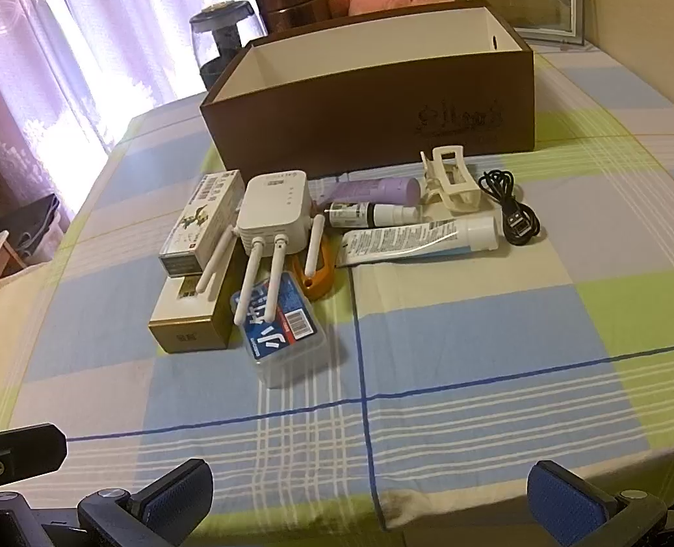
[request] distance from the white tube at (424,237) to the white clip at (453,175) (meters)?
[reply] Roughly 0.082 meters in a straight line.
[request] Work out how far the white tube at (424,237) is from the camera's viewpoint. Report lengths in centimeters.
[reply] The depth is 40.3 centimeters.
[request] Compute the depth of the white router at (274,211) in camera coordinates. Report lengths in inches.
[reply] It's roughly 16.4 inches from the lens.
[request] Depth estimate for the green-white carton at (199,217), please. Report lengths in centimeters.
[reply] Its depth is about 42.0 centimeters.
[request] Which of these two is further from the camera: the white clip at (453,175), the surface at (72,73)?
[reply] The surface at (72,73) is deeper.
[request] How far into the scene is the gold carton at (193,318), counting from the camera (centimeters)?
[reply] Depth: 36.8 centimeters.
